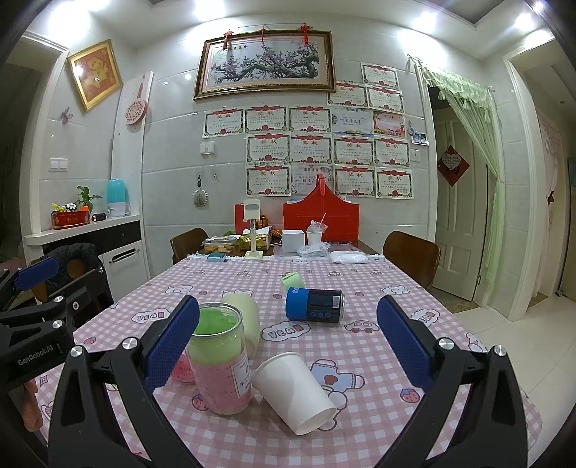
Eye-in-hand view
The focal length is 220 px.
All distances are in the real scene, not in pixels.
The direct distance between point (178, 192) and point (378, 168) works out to 136.2 centimeters.
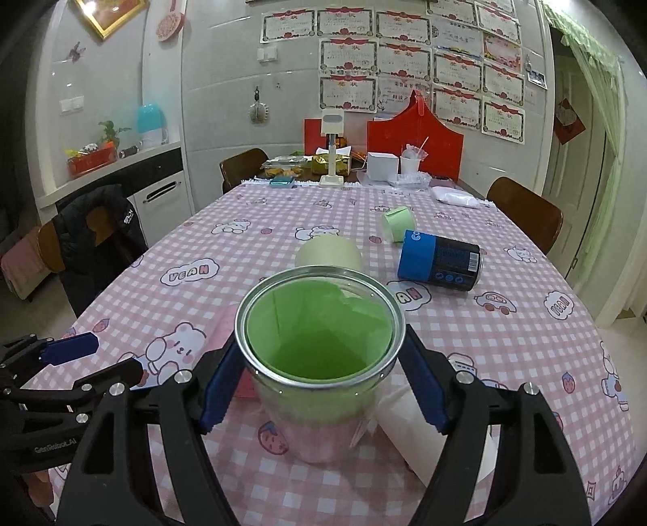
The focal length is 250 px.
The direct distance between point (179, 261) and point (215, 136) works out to 115.5 centimeters.
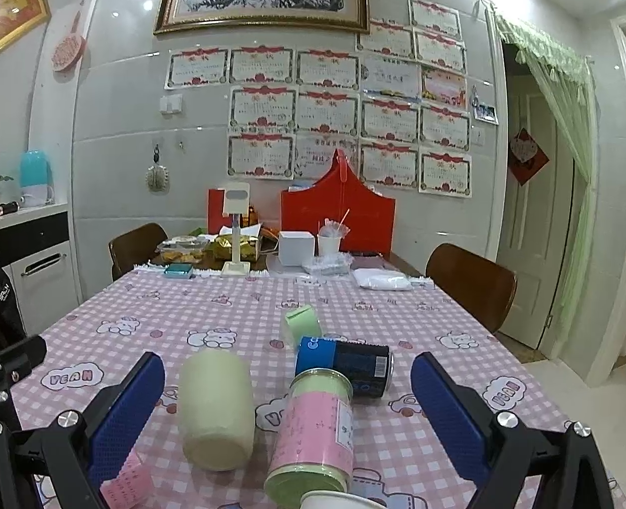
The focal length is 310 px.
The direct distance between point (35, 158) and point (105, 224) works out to 53.8 centimeters.
